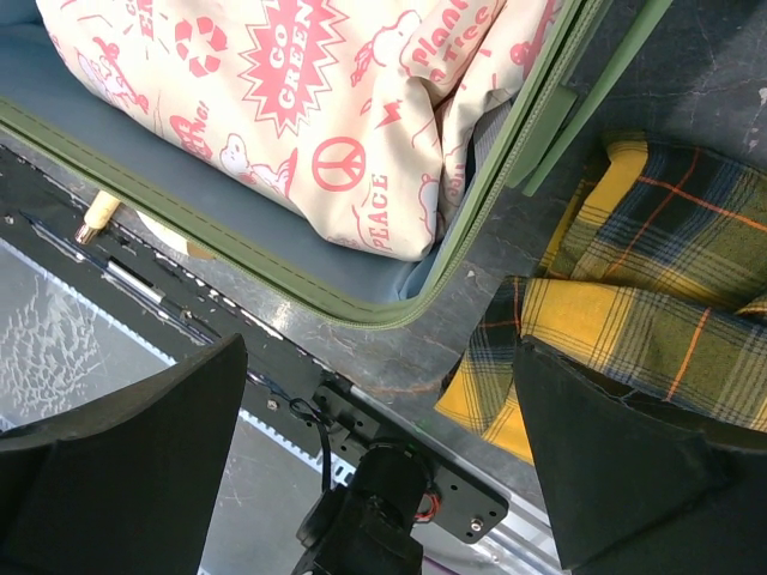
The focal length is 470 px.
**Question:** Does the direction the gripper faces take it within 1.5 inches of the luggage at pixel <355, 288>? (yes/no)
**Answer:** No.

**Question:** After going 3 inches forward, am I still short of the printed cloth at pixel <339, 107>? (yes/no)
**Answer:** Yes.

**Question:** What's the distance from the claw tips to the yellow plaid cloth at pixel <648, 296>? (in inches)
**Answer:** 7.4 inches in a straight line.

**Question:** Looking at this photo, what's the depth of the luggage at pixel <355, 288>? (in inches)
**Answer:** 10.2 inches or so.

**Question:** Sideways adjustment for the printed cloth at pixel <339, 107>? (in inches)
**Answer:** Should be 0.8 inches left.

